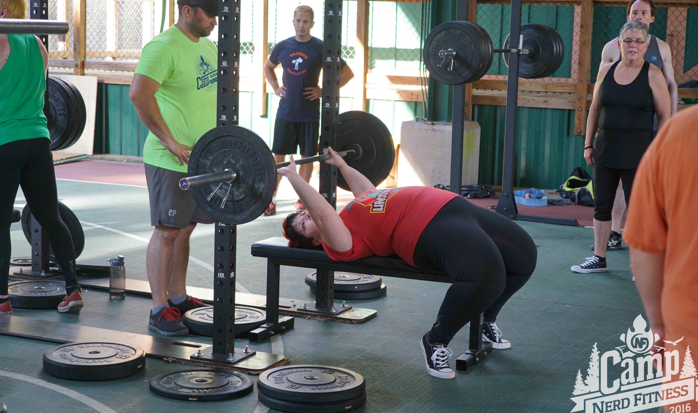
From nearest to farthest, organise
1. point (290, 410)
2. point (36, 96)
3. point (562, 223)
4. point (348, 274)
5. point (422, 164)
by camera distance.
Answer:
point (290, 410) → point (36, 96) → point (348, 274) → point (562, 223) → point (422, 164)

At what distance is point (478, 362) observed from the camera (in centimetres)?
290

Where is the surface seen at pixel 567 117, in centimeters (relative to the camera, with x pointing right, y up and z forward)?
(212, 86, 707)

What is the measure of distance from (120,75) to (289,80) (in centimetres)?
392

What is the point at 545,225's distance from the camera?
19.0 feet

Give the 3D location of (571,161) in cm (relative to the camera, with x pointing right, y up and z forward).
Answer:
(216, 44, 712)

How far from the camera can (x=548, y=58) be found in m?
5.77

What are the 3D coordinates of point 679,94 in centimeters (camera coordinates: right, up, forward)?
(300, 102, 664)

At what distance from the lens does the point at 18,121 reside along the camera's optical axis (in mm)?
3106

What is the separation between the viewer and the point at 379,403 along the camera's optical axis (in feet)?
8.19

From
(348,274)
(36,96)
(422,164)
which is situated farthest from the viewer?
(422,164)

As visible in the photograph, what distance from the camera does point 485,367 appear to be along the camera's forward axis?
2.86 metres

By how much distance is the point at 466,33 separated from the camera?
446 centimetres

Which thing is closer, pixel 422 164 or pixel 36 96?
pixel 36 96

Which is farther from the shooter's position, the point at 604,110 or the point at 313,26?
the point at 313,26

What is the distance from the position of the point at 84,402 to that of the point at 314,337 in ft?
3.50

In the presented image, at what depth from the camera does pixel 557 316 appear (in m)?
3.50

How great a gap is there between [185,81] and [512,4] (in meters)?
3.38

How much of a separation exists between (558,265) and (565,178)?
113 inches

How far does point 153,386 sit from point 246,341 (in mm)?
691

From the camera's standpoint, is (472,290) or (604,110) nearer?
(472,290)

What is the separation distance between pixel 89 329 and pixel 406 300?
1567 millimetres

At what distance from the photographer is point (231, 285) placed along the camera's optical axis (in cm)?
274
